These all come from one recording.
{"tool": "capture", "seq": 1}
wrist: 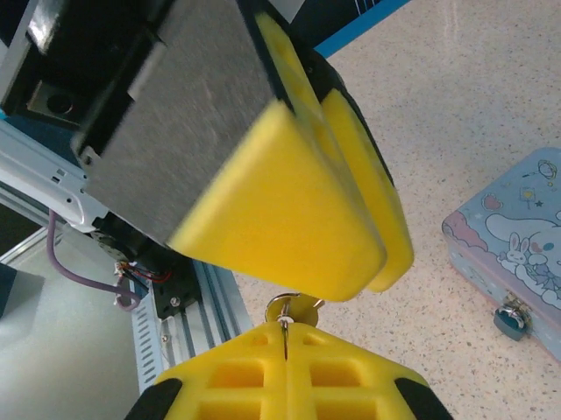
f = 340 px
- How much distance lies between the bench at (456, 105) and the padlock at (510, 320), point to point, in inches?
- Straight-line distance, the bench at (456, 105) to the padlock at (510, 320): 12.4 inches.
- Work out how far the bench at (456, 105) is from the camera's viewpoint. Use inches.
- The bench at (456, 105) is at a depth of 19.0 inches.
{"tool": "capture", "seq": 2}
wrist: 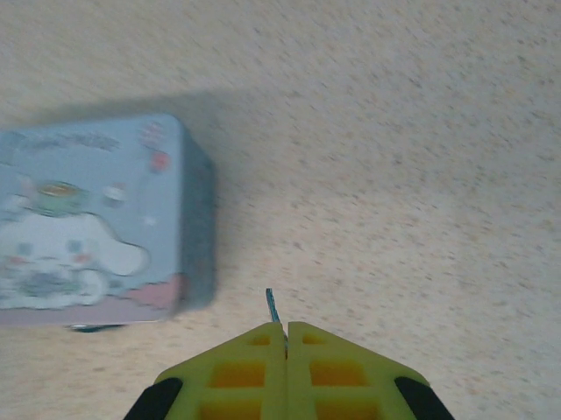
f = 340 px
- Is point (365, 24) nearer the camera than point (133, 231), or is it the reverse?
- In the depth comparison of point (365, 24) and point (133, 231), the closer one is point (133, 231).
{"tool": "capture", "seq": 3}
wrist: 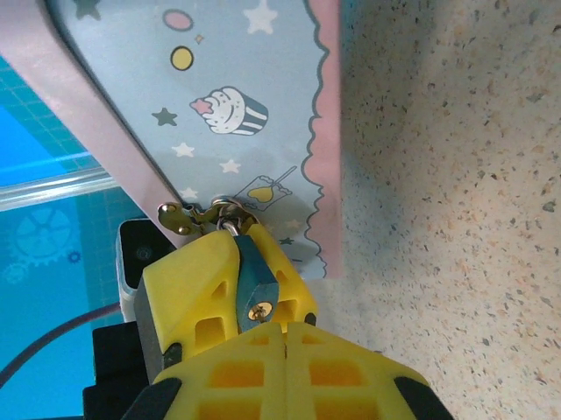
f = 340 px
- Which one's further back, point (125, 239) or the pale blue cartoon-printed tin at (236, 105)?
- Ranking point (125, 239) and the pale blue cartoon-printed tin at (236, 105) by depth, the farther comes out as point (125, 239).
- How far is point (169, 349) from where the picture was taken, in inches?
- Measured from the camera, point (169, 349) is 4.0 inches away.
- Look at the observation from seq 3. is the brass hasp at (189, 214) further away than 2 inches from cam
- yes
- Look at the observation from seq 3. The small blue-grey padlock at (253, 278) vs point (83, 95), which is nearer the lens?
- Weighing the small blue-grey padlock at (253, 278) against point (83, 95) for camera distance, the nearer is point (83, 95).
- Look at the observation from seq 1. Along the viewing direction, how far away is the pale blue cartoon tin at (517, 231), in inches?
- The camera sees the pale blue cartoon tin at (517, 231) at a depth of 11.1 inches.
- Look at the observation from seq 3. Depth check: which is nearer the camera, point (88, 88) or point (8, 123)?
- Comparing point (88, 88) and point (8, 123), the smaller distance from the camera belongs to point (88, 88).
